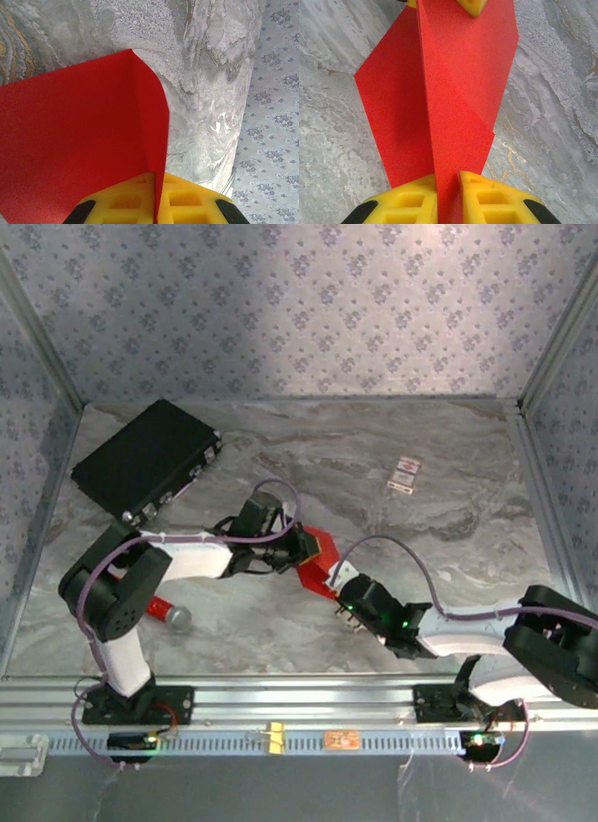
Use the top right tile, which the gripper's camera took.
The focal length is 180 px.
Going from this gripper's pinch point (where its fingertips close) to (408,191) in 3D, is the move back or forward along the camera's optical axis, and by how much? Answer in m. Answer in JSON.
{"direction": "back", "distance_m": 0.022}

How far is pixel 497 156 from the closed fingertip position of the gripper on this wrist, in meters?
0.04

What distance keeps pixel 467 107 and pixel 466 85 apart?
15 mm

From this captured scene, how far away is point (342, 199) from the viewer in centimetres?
9.3

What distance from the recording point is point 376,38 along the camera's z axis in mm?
130

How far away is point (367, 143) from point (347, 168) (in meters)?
0.02

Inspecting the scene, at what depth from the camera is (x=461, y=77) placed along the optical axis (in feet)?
0.37

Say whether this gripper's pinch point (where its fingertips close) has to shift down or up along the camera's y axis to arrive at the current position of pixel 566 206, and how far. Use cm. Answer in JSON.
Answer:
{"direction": "down", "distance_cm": 2.8}

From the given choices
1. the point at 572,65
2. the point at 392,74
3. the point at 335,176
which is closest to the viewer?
the point at 335,176

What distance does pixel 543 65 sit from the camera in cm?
16.3

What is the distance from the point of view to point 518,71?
0.503ft

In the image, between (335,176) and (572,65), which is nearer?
(335,176)

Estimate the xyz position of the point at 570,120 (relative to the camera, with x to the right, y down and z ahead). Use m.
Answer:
(0.101, 0.007, 0.149)

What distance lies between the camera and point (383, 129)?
0.351 ft

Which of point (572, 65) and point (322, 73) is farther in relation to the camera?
point (572, 65)

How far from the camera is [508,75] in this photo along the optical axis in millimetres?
148

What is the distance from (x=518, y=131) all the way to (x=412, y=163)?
0.260 feet

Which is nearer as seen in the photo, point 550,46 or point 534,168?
point 534,168

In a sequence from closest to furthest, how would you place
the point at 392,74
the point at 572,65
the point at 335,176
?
the point at 335,176 < the point at 392,74 < the point at 572,65

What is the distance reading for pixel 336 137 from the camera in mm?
102

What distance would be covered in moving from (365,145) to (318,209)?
0.121ft

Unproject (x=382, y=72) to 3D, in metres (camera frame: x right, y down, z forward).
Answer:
(-0.043, -0.025, 0.116)

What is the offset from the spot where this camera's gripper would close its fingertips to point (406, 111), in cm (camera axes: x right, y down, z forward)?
(-2.7, -3.6, 1.7)

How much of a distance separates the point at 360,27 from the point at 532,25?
0.513ft

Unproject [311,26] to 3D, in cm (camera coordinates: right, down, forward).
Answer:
(-9.2, -5.7, 12.1)

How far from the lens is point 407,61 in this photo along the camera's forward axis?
119 mm

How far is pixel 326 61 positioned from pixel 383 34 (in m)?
0.04
